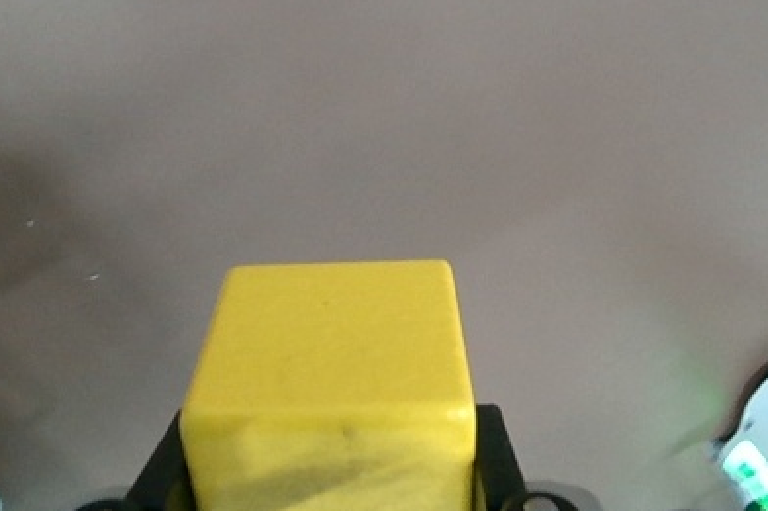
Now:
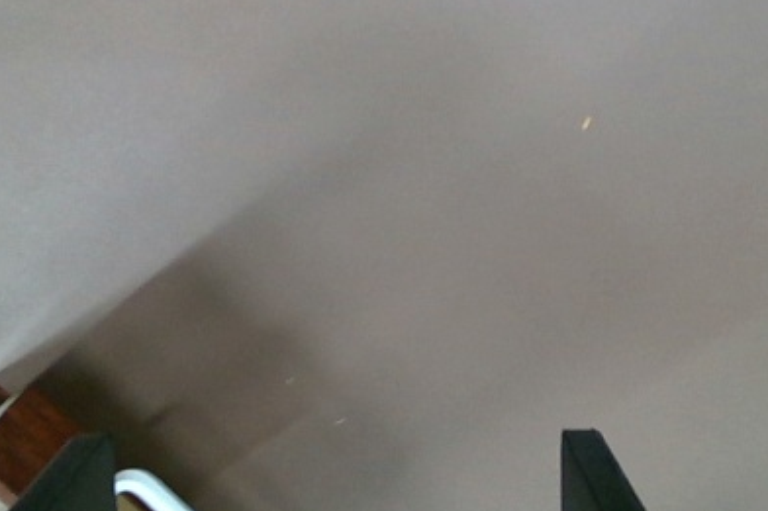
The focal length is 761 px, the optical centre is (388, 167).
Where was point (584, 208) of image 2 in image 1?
[411, 42]
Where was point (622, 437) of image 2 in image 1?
[422, 305]
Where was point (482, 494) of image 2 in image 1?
hidden
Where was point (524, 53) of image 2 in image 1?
out of view
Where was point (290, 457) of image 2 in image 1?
[27, 317]
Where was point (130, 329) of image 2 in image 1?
out of view
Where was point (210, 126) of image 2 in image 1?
out of view
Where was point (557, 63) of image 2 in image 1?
out of view
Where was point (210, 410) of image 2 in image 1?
out of view
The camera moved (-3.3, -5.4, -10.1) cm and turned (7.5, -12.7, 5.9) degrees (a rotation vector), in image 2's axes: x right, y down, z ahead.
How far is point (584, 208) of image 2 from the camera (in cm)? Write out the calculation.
Match in image 1: (411, 42)
Lens distortion: small
Corrected for the turn = (411, 42) rotated by (-7.5, 12.7, -5.9) degrees = (574, 130)
Parallax in y = 130 - 208 = -78 px
Pixels from centre = 130 - 167 = -37 px
Depth = (focal length * move down - pixels from centre * move ahead) / parallax = (761 * (-5.4) - (-37) * (-10.1)) / (-78) = (-4109.4 - 373.7) / (-78) = -4483.1 / (-78) = 57.5 cm
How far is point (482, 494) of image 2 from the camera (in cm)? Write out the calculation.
Match in image 1: hidden, so can't triangulate
Depth by eye ~ 65.0 cm
